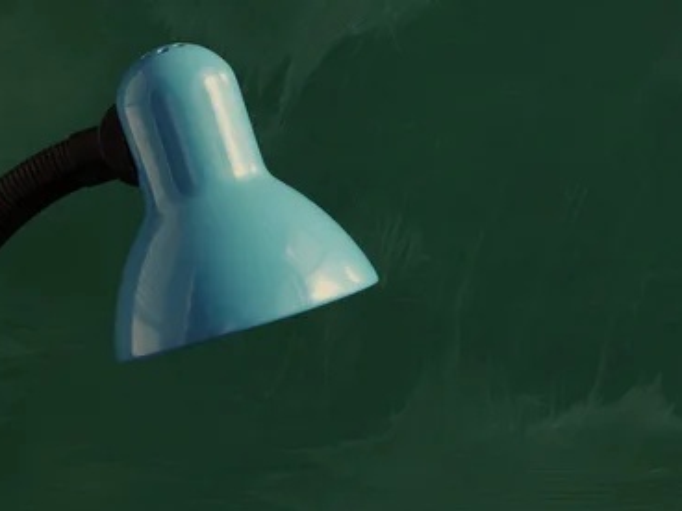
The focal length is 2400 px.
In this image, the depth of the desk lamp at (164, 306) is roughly 104.4 cm.
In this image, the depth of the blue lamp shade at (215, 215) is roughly 105.5 cm.
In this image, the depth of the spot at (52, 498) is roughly 132.8 cm.
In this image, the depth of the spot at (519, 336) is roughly 132.1 cm.
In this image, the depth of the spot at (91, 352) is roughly 131.9 cm.
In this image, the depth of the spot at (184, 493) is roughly 132.8 cm.
